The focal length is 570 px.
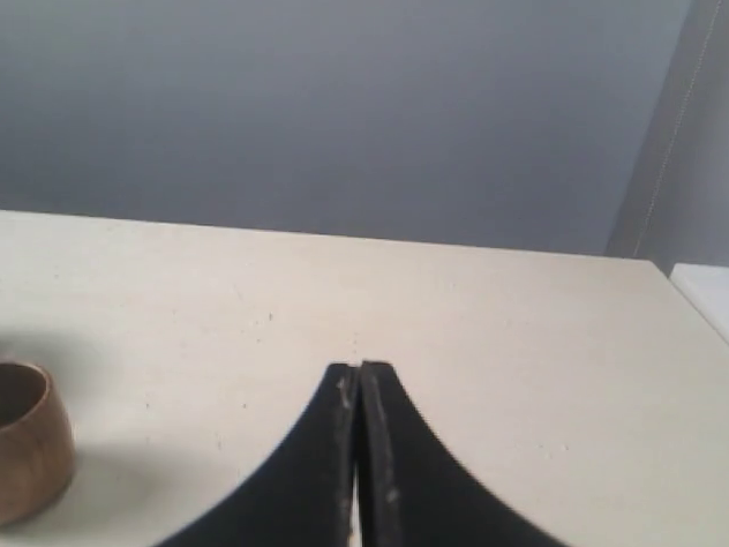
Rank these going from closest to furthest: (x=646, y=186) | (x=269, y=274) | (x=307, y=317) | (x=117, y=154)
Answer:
(x=307, y=317) → (x=269, y=274) → (x=117, y=154) → (x=646, y=186)

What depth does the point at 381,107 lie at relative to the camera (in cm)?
84.6

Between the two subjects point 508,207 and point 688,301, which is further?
point 508,207

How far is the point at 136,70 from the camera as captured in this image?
0.811 m

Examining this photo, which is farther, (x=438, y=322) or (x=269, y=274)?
(x=269, y=274)

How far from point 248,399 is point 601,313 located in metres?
0.367

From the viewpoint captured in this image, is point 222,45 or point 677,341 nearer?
point 677,341

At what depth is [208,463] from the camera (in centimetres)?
38.6

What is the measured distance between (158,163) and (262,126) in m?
0.171

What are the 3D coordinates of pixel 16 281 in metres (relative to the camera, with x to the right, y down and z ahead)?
(-0.337, 0.007, 0.556)

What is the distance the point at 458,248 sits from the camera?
68.6 cm

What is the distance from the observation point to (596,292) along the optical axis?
0.623 metres

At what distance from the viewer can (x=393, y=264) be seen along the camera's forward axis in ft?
2.102

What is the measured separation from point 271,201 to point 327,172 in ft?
0.336

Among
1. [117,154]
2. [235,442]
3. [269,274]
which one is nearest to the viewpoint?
[235,442]

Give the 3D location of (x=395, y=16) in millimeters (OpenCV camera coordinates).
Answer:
(43, -359, 786)

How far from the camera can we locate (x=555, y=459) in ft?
1.363

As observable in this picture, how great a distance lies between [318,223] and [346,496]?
874 millimetres

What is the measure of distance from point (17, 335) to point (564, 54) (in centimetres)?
76.8

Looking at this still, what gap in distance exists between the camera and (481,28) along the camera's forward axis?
79.7cm

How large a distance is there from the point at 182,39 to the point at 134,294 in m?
0.426

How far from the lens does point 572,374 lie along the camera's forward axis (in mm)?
500

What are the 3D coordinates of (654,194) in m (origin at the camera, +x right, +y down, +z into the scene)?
(0.484, -0.132, 0.952)
